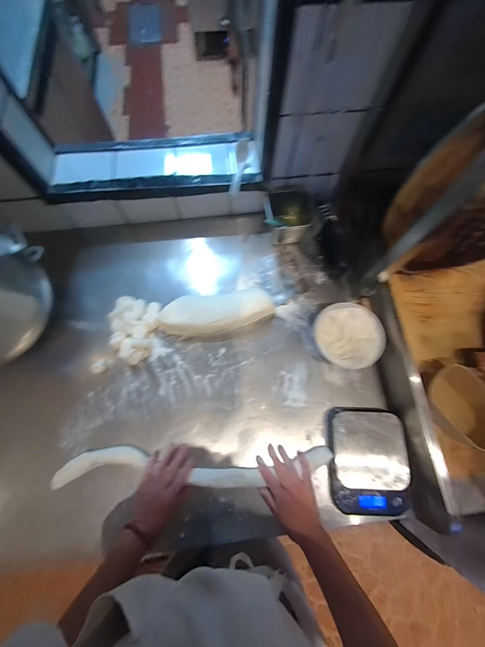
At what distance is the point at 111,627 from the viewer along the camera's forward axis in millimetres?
231

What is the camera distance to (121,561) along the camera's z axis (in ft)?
1.38

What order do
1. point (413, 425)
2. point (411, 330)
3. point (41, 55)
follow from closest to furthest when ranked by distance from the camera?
point (413, 425) → point (411, 330) → point (41, 55)

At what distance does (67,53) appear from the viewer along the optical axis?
0.99m

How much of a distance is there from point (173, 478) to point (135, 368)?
0.25 meters

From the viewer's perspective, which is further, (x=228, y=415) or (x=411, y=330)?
(x=411, y=330)

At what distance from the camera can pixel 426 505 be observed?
477mm

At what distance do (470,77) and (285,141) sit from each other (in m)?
0.32

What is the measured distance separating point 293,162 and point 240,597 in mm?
754

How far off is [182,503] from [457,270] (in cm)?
87.3

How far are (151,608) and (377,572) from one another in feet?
4.19

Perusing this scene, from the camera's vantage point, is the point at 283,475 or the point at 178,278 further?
the point at 178,278

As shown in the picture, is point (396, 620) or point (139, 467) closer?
point (139, 467)

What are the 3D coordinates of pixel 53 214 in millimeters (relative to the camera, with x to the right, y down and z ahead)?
(-468, -269, 621)

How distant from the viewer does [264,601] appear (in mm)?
283

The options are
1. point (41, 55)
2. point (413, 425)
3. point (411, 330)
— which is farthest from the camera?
point (41, 55)

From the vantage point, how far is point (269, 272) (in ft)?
2.19

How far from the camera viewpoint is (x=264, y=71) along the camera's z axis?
1.537ft

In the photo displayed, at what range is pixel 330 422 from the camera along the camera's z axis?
0.55m

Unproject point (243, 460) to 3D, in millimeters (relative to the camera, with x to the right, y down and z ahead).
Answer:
(3, 292, 537)

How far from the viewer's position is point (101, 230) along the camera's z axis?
2.160 feet

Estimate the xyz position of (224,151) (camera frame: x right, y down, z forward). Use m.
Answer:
(-0.048, -0.452, 0.660)

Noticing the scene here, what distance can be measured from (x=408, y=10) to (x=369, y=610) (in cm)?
86.1
